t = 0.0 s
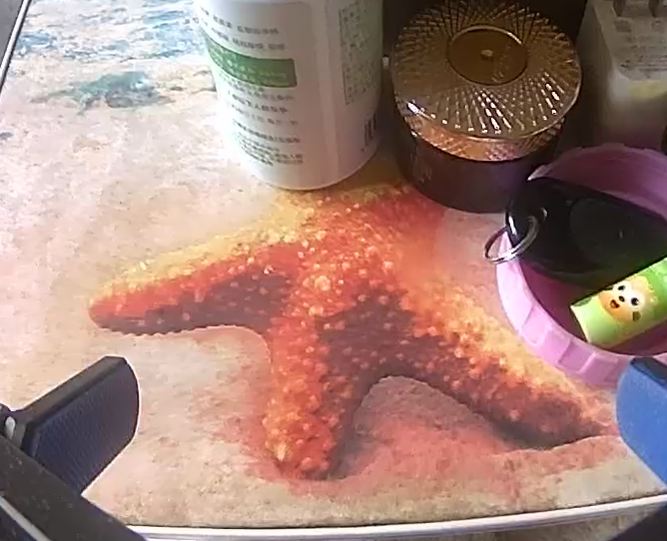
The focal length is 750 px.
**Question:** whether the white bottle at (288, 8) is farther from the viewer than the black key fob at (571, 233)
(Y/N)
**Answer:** N

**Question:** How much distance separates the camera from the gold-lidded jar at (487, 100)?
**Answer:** About 8.1 inches from the camera.

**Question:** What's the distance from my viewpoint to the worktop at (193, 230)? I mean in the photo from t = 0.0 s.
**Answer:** Approximately 9.6 inches.

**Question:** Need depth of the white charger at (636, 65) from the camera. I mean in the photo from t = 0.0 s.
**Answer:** The camera is 8.1 inches from the white charger at (636, 65).

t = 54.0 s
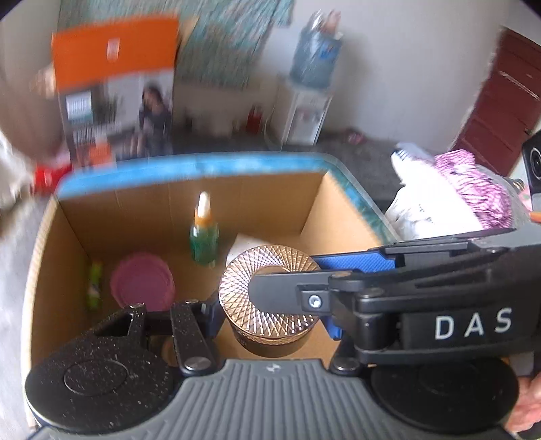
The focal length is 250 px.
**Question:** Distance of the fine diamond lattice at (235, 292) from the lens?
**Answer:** The camera is 4.9 inches from the fine diamond lattice at (235, 292).

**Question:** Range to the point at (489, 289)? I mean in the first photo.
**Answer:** The camera is 9.0 inches from the point at (489, 289).

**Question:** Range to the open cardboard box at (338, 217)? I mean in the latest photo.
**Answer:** Its depth is about 11.4 inches.

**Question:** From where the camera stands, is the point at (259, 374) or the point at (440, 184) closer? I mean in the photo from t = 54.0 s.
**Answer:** The point at (259, 374) is closer to the camera.

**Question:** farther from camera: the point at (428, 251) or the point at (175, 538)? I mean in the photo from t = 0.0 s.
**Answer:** That would be the point at (428, 251).

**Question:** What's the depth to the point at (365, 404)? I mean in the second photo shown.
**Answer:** Roughly 1.8 inches from the viewpoint.

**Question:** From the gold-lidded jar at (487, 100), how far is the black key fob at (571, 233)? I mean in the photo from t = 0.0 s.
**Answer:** Just about 1.8 inches.

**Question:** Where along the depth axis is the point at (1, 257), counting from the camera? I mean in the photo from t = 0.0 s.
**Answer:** Its depth is about 9.6 inches.

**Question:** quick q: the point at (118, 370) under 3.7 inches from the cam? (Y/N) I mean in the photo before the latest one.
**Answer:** N

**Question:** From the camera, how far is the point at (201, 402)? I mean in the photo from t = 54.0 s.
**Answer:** I'd say 1.8 inches.

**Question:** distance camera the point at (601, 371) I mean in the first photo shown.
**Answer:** I'd say 7.9 inches.

